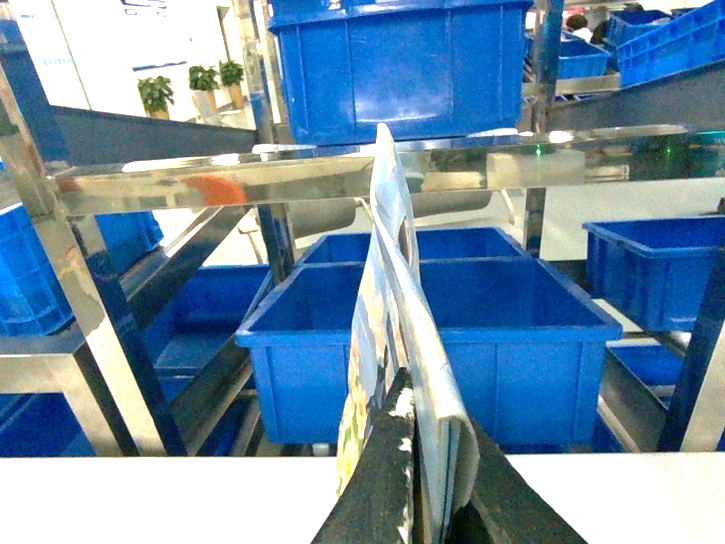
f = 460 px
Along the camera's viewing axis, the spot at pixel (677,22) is 761mm out.
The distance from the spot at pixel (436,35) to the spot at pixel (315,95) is 179mm.
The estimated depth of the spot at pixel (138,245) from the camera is 759mm.
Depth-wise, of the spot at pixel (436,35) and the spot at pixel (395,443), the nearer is the spot at pixel (395,443).
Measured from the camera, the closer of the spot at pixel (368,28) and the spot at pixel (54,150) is the spot at pixel (54,150).
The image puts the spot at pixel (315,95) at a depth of 637mm.
